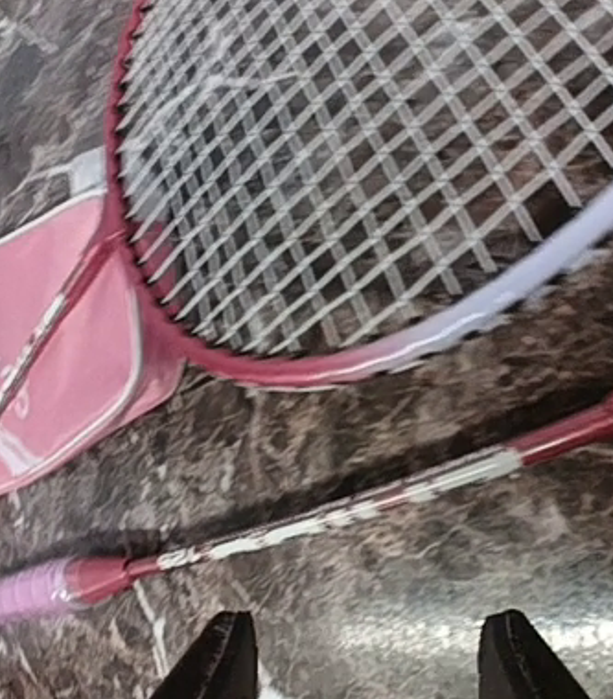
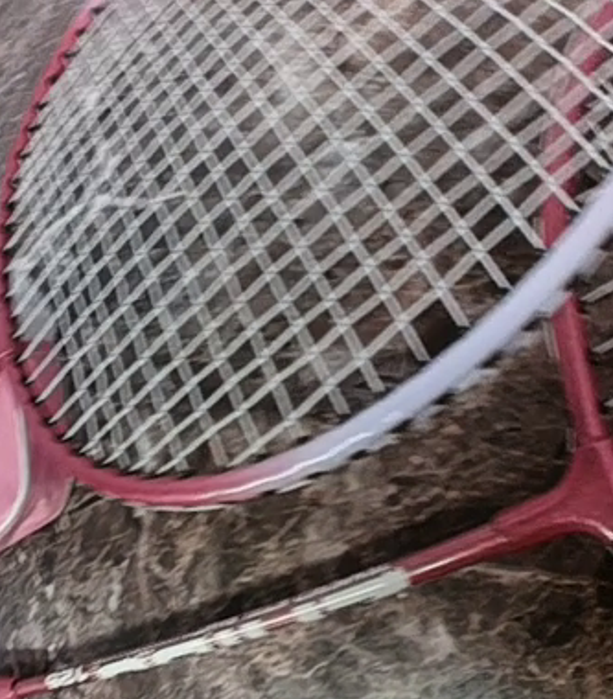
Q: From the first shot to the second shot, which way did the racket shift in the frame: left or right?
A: left
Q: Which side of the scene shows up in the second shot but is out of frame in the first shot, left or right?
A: right
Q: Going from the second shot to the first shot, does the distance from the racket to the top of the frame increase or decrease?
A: decrease
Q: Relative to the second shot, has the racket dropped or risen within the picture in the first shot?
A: risen
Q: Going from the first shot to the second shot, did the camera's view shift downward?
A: no
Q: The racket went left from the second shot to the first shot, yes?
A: no
